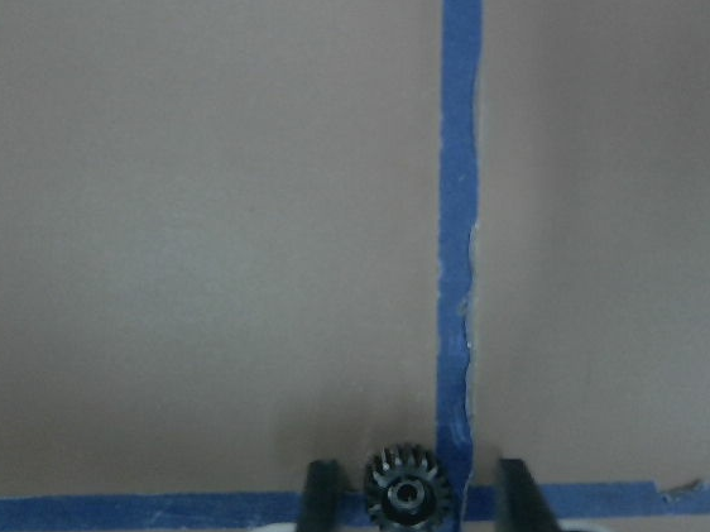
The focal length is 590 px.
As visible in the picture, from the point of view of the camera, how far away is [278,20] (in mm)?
147

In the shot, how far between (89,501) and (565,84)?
0.165 m

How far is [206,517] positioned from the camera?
0.510 ft

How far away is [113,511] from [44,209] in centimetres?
8.1

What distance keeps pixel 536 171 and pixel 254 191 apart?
2.85 inches

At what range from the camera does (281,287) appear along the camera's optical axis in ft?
0.497

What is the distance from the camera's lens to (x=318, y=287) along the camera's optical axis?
152 millimetres

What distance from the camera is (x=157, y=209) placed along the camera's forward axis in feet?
0.492

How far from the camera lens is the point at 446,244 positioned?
0.496ft

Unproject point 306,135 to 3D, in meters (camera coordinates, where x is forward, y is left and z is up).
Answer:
(0.149, 0.012, 0.033)

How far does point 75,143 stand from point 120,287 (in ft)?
0.123

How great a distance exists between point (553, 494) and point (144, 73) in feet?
0.501

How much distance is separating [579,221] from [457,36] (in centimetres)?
5.7

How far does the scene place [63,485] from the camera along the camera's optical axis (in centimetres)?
15.4

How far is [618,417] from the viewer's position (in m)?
0.155

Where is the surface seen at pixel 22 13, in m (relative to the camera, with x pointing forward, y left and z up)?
(0.146, 0.081, 0.062)

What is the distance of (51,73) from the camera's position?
147 millimetres

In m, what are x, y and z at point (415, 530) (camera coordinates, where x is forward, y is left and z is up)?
(0.149, -0.015, -0.068)
